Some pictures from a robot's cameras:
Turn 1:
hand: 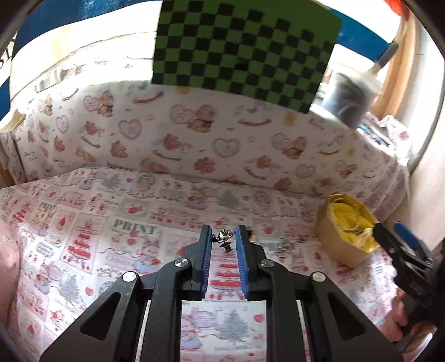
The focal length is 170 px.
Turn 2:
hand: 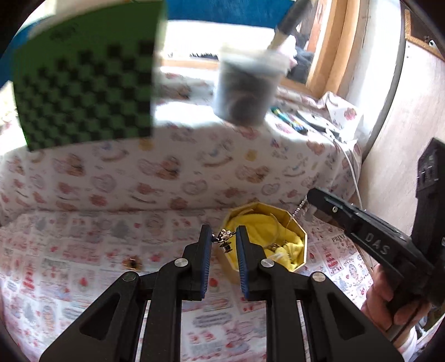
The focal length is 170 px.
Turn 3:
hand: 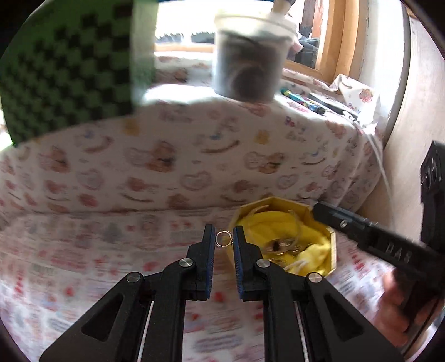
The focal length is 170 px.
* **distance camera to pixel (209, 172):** 19 cm
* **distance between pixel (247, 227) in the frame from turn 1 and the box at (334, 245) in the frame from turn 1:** 13 cm
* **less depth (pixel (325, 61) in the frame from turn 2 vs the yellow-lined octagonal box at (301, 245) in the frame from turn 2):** the yellow-lined octagonal box at (301, 245) in the frame from turn 2
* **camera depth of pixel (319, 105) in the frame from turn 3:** 19 cm
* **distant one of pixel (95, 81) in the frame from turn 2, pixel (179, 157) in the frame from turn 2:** pixel (179, 157) in the frame from turn 2
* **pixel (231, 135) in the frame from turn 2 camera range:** 20 cm
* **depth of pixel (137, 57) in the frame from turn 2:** 9 cm
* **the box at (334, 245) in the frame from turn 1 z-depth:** 19 cm
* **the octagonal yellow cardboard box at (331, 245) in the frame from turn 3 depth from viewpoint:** 15 cm
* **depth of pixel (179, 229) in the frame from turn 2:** 24 cm
